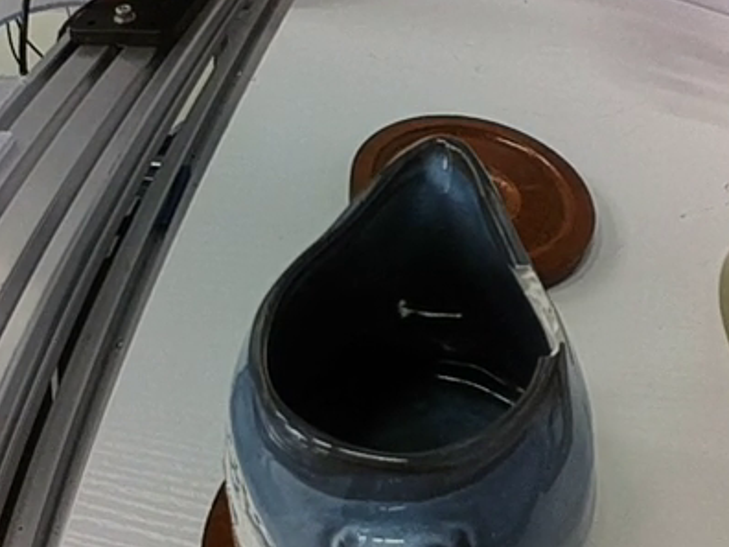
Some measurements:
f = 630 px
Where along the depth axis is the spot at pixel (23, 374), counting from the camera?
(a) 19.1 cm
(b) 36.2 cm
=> (a) 19.1 cm
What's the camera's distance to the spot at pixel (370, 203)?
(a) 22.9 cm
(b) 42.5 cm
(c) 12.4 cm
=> (c) 12.4 cm
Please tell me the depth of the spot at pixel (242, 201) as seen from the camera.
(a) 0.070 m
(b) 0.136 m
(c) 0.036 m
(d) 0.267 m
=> (d) 0.267 m
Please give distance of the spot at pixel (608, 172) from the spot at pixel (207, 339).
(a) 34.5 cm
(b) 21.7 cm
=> (b) 21.7 cm
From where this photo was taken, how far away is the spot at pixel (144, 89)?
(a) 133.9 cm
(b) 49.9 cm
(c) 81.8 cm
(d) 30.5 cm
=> (d) 30.5 cm
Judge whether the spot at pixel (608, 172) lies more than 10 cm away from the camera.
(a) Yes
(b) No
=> (a) Yes
